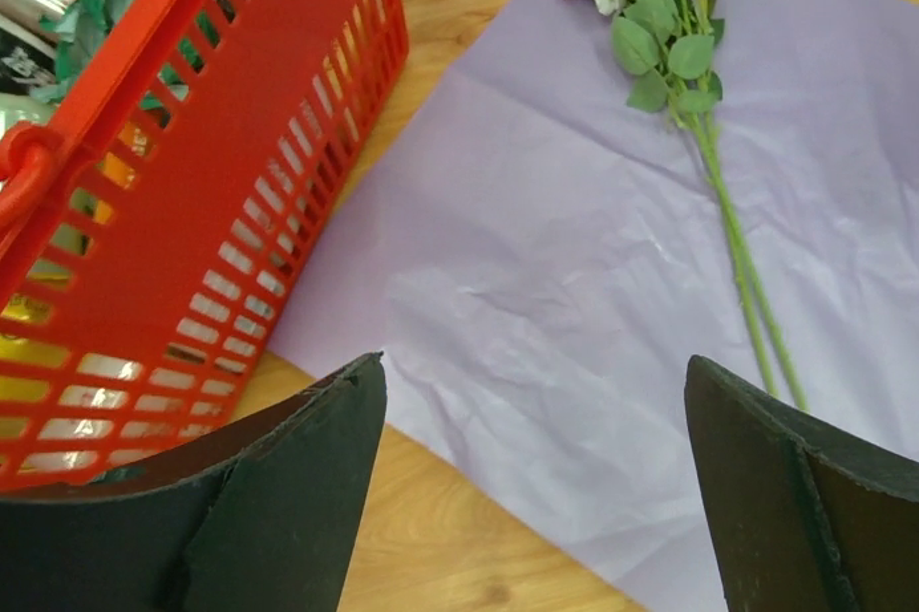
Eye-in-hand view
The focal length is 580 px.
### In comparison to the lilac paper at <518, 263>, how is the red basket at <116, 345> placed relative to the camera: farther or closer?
Closer

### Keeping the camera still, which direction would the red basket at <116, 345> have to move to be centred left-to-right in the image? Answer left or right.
Right

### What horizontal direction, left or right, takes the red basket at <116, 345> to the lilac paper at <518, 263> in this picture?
Right

